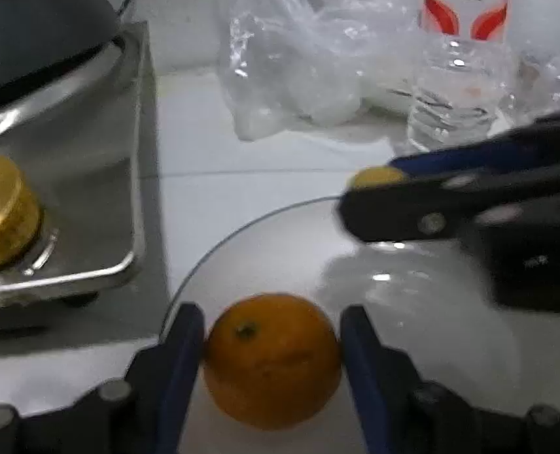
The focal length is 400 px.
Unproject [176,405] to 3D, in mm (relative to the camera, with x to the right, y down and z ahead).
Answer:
(-23, 41, 82)

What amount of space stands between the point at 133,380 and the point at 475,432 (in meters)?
0.073

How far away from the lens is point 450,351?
16.1cm

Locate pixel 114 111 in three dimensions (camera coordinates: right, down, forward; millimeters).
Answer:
(-87, -61, 192)

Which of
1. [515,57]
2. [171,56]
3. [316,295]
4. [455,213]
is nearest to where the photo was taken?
[455,213]

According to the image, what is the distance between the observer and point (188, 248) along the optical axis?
226mm

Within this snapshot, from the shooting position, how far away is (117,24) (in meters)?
0.321

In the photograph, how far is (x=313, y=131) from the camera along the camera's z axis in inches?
13.30

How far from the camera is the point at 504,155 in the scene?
0.389 ft

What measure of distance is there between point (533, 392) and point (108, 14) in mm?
416

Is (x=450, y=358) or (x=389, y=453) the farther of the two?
(x=450, y=358)

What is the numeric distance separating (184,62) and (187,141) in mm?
234

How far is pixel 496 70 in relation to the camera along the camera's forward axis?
0.219m

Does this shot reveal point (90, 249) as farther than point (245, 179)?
No

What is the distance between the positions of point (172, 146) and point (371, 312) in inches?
8.78

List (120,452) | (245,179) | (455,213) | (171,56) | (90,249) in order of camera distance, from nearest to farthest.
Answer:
(120,452), (455,213), (90,249), (245,179), (171,56)

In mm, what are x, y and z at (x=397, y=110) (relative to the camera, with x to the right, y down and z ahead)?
(105, -104, 336)

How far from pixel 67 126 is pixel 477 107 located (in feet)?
0.812

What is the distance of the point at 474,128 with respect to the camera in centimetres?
24.2

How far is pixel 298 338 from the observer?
108 mm

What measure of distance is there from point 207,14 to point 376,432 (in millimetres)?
521

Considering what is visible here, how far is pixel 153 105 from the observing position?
399mm

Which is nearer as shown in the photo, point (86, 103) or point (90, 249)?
point (90, 249)
